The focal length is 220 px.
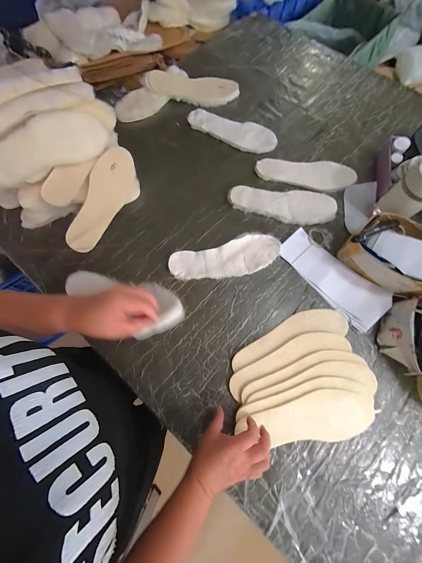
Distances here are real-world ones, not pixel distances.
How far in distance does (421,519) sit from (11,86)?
3.690ft

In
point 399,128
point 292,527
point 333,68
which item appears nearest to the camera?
point 292,527

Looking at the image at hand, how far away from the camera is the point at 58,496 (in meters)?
0.184

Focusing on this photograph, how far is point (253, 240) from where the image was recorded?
0.550 m

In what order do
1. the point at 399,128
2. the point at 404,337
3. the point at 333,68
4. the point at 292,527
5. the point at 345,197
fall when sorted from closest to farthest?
1. the point at 292,527
2. the point at 404,337
3. the point at 345,197
4. the point at 399,128
5. the point at 333,68

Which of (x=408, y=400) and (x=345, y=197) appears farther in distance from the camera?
(x=345, y=197)

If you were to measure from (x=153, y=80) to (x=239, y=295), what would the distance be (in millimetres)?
711

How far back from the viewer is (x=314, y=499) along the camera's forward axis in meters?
0.400

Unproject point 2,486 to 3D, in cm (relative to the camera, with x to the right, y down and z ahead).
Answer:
(-15.9, 15.7, 16.8)

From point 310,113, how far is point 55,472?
0.970 m

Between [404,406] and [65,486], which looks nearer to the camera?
[65,486]

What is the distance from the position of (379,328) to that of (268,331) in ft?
0.805

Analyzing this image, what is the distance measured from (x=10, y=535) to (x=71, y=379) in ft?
0.421

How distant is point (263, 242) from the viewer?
0.549 meters

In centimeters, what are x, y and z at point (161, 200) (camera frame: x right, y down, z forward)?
(-14.1, -23.0, 62.2)

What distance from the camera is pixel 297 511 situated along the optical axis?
0.391m

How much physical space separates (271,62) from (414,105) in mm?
481

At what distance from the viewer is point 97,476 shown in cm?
21.5

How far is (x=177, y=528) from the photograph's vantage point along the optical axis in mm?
298

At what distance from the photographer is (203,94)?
69.0 cm

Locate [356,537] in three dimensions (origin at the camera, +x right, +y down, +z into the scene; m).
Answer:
(0.254, 0.447, 0.384)

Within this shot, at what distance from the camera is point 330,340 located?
1.566 ft

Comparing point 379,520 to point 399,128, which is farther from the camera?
point 399,128
